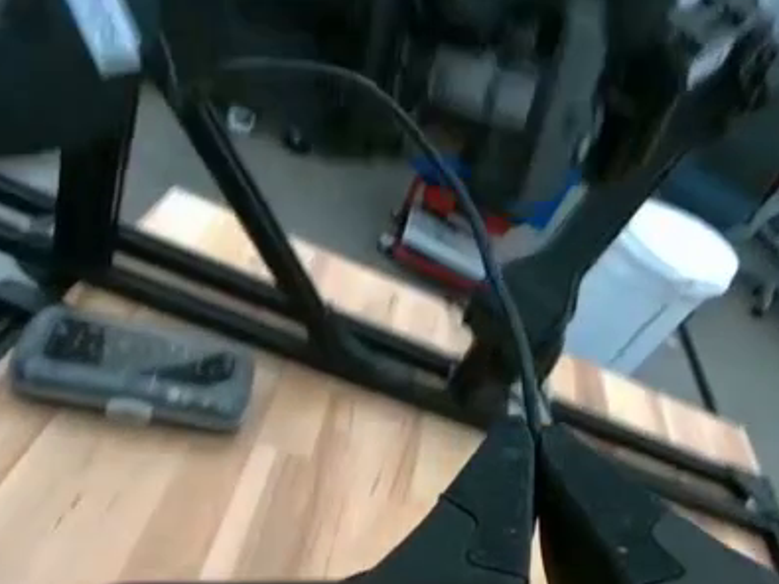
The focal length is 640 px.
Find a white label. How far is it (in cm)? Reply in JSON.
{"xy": [101, 12], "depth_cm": 12.8}
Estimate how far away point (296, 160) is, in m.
2.326
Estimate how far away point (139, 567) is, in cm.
38.9
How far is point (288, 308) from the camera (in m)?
0.589
